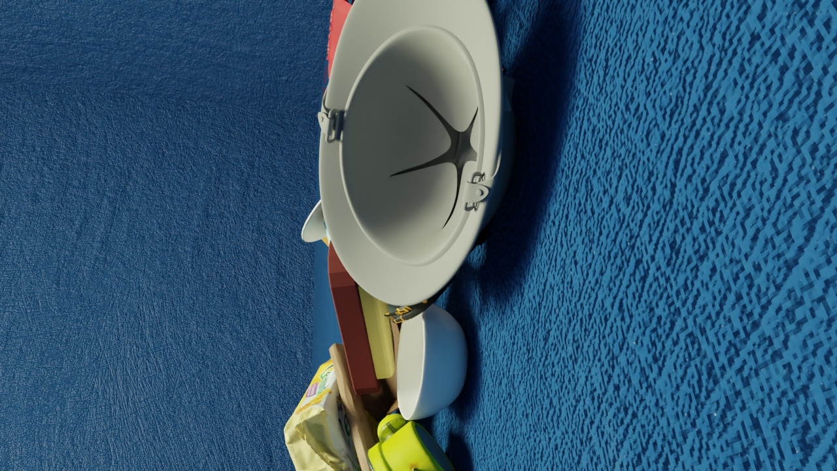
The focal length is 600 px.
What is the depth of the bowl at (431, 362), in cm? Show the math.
Opposite edges: (432, 304), (431, 416)
True size ~ 10.8 cm
Size in pixels = sqrt((432 - 431)**2 + (416 - 304)**2) = 112 px
Distance from the camera = focal length * true size / size in pixels = 600 * 10.8 / 112 = 57.9 cm
